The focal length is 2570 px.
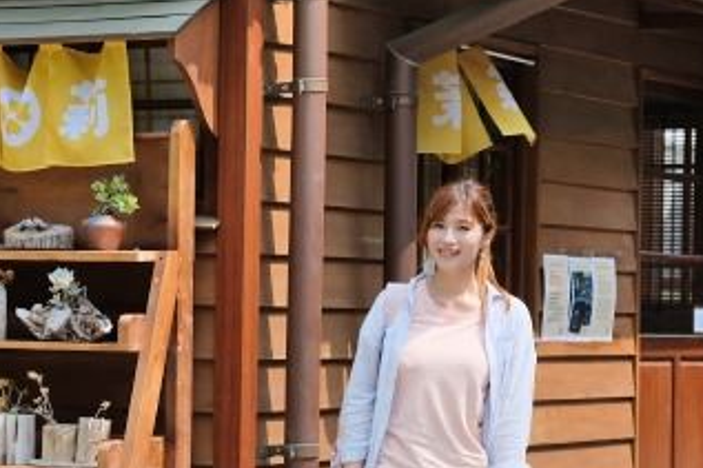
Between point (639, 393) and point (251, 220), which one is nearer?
point (251, 220)

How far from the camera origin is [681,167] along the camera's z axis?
1385 centimetres

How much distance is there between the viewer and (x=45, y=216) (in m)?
9.74

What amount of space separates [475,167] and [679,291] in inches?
95.5

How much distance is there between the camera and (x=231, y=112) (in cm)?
962

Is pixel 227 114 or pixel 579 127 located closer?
pixel 227 114

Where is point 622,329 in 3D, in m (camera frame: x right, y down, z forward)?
(1.35, 0.48, 12.89)

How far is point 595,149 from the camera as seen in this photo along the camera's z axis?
12638 millimetres

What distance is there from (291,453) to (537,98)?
10.3 ft

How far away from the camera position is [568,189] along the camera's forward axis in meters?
12.4

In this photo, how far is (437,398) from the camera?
8210 millimetres

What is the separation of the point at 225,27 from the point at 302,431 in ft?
5.04

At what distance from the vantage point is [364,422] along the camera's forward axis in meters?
8.32

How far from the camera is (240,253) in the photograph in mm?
9582

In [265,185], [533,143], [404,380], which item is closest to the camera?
[404,380]

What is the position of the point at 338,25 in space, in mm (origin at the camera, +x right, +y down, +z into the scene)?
(-54, -834, 10343)

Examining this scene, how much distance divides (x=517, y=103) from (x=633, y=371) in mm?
1694

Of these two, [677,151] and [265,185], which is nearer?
[265,185]

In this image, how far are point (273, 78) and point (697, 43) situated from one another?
4.47 meters

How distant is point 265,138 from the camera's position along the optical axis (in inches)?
386

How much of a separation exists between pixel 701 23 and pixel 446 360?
490 centimetres

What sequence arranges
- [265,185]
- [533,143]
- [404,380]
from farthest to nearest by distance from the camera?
[533,143]
[265,185]
[404,380]

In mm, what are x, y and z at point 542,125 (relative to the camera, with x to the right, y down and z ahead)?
(887, -505, 12084)
